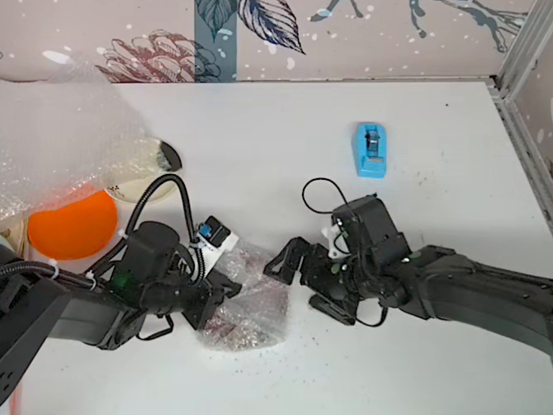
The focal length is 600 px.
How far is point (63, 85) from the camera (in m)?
1.242
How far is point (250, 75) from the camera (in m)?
1.259
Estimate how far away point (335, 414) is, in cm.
83.7
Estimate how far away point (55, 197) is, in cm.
101.8
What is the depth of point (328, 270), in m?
0.813
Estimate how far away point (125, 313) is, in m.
0.704
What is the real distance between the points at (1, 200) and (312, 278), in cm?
51.6
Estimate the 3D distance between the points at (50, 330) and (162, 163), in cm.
59.6
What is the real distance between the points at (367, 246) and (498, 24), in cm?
67.1
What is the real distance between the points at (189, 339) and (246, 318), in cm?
10.1
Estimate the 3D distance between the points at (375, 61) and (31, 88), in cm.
70.2
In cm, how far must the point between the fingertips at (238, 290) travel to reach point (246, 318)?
6.3
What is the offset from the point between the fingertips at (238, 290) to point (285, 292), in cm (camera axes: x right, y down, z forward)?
7.3, 0.5, 1.1
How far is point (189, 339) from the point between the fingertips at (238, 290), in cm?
10.3
